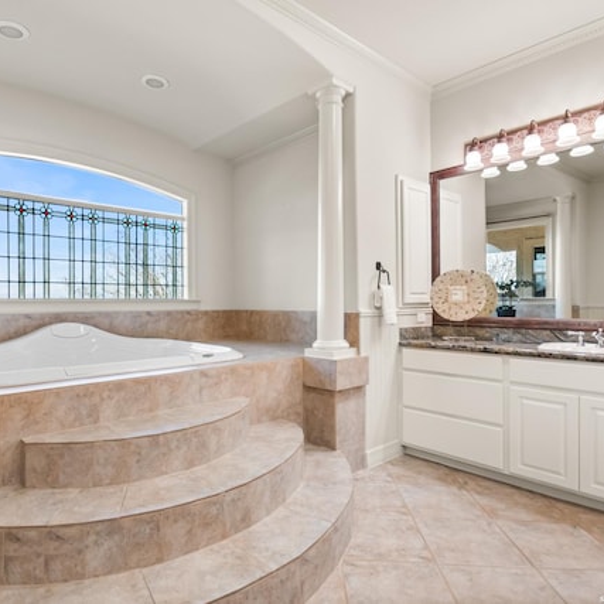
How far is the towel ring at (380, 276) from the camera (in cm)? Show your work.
Opposite edges: (378, 261), (380, 289)
Actual span ≈ 19.2 cm
Span in pixels = √((380 - 378)² + (289 - 261)²) = 28 px
Focal length ≈ 440 px
Depth = focal length × actual span / span in pixels = 440 × 19.2 / 28 = 301.7 cm
